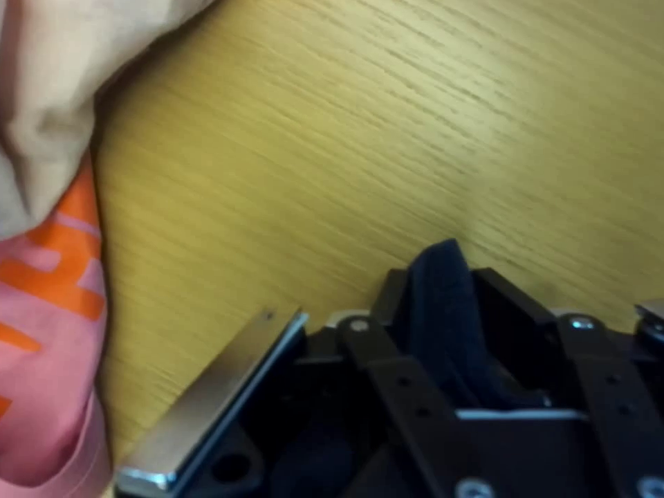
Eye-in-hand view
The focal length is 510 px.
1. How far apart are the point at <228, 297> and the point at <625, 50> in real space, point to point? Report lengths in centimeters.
Around 16 centimeters.
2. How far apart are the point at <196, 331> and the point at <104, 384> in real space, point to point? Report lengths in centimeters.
Around 4 centimeters.
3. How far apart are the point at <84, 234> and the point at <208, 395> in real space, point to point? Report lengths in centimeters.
Around 10 centimeters.
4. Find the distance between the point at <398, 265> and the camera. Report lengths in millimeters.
Around 175 millimeters.
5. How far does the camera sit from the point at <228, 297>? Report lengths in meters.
Around 0.18 meters.
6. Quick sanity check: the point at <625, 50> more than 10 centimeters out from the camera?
Yes.
